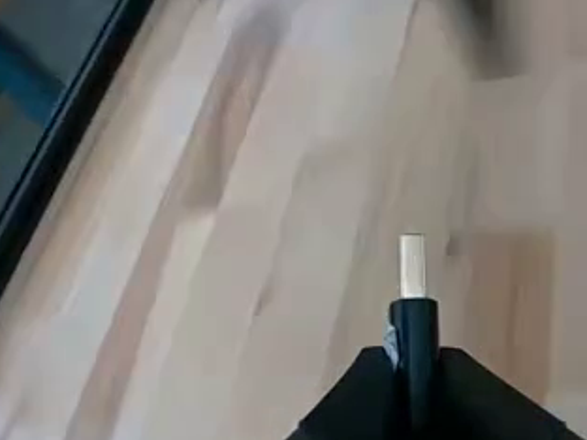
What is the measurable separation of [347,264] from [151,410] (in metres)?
0.119

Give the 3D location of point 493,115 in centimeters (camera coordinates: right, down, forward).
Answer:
(10.1, -5.2, 30.1)

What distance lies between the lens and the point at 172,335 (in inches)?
12.60

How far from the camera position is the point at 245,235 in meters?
0.336

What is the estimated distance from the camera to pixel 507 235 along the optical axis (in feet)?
0.852

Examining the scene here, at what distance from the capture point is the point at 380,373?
3.58 inches

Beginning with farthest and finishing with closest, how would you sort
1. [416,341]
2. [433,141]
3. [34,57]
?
[34,57], [433,141], [416,341]

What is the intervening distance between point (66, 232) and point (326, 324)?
8.53 inches

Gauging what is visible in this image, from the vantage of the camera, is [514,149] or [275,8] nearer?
[514,149]

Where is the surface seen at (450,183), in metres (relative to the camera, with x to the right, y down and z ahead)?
(0.076, -0.018, 0.291)

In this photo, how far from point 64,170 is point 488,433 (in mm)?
435

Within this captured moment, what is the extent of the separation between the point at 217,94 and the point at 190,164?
0.059 metres

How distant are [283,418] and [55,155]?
28.9cm

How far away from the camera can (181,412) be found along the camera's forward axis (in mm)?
290

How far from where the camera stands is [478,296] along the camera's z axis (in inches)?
9.83

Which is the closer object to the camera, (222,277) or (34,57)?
(222,277)

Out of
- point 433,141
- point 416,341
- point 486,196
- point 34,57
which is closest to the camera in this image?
point 416,341

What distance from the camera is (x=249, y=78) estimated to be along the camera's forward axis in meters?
0.417

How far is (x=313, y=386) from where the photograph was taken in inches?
10.38

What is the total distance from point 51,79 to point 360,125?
4.230ft

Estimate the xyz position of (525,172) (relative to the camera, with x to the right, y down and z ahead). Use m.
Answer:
(0.107, -0.022, 0.273)

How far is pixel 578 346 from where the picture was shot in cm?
21.8

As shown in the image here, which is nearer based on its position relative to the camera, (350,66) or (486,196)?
(486,196)
